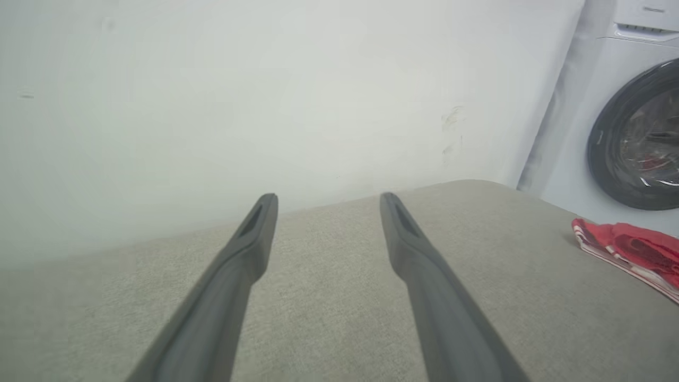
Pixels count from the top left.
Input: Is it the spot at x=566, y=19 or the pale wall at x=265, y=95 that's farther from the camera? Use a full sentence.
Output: Of the spot at x=566, y=19 and the pale wall at x=265, y=95, the more remote from the camera is the spot at x=566, y=19.
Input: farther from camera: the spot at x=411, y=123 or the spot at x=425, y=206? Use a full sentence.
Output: Of the spot at x=411, y=123 and the spot at x=425, y=206, the one farther from the camera is the spot at x=411, y=123.
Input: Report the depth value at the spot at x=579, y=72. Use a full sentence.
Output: The scene depth at the spot at x=579, y=72 is 81 cm.
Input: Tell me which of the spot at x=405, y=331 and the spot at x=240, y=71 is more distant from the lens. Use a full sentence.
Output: Ranking the spot at x=405, y=331 and the spot at x=240, y=71 by depth, the farther comes out as the spot at x=240, y=71.
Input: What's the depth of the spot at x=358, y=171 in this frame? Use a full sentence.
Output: Measured from the camera, the spot at x=358, y=171 is 62 cm away.
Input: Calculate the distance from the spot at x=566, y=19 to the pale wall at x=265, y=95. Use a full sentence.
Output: The direct distance between the spot at x=566, y=19 and the pale wall at x=265, y=95 works out to 102 cm.
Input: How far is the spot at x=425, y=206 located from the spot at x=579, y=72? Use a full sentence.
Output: The Euclidean distance from the spot at x=425, y=206 to the spot at x=579, y=72 measures 84 cm.
